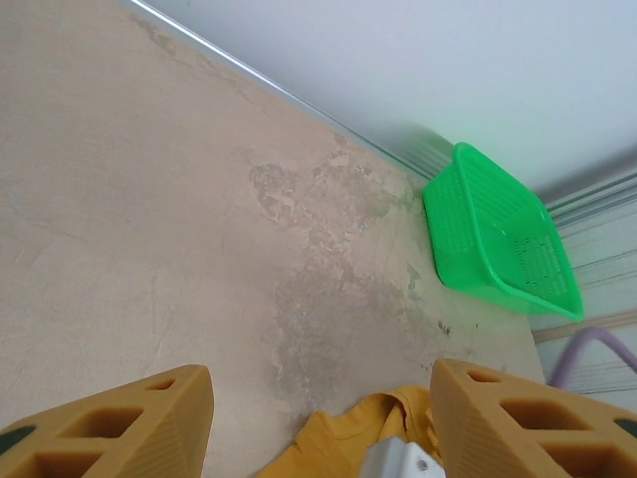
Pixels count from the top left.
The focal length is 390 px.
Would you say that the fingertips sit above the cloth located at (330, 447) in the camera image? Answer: yes
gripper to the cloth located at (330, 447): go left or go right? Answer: right
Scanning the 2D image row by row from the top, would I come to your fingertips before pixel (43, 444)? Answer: yes
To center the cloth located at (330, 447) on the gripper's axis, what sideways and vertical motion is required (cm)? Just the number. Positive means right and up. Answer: 1.3, -25.3
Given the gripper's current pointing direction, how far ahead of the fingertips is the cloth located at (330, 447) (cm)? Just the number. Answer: 16.1
